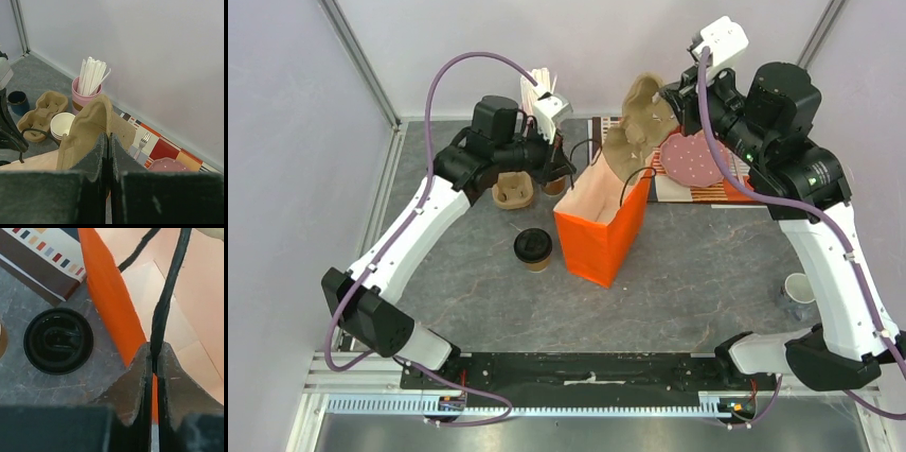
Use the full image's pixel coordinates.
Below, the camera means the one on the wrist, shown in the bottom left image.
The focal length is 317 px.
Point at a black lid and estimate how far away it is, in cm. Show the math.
Position in the image: (58, 342)
Edges: (23, 341), (92, 341)
Apparent size = 92 - 23 = 69 px
True size ~ 8.8 cm
Distance = focal length * true size / apparent size = 317 * 8.8 / 69 = 40.4 cm
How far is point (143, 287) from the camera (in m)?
0.445
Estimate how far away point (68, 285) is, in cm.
44.0
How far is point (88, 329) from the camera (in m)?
0.429
